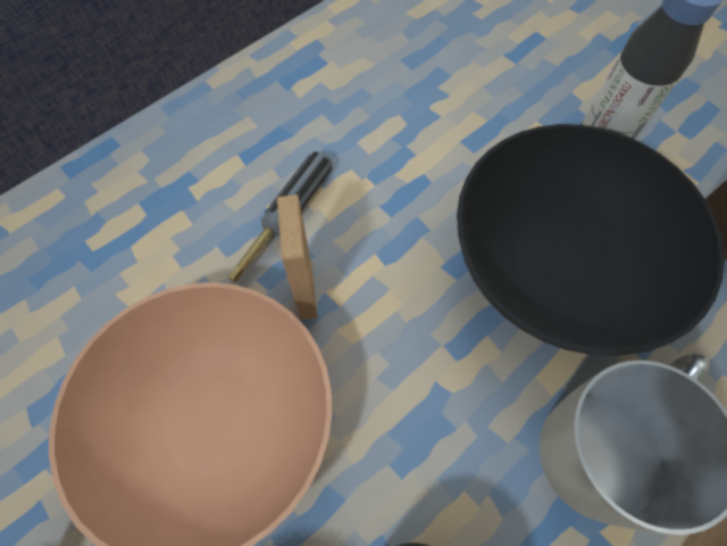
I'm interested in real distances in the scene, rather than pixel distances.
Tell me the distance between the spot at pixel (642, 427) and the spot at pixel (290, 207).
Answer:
26.2cm
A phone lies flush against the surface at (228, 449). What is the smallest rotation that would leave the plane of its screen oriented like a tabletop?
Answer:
0°
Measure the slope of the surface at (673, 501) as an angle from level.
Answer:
85°
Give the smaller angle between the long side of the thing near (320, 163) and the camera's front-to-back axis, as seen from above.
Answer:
30°
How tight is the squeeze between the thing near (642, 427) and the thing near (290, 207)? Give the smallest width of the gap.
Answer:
16.2cm
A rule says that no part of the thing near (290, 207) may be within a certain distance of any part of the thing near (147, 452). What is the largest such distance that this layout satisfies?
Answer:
1.0cm
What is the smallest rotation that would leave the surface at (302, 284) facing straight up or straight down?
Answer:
90°
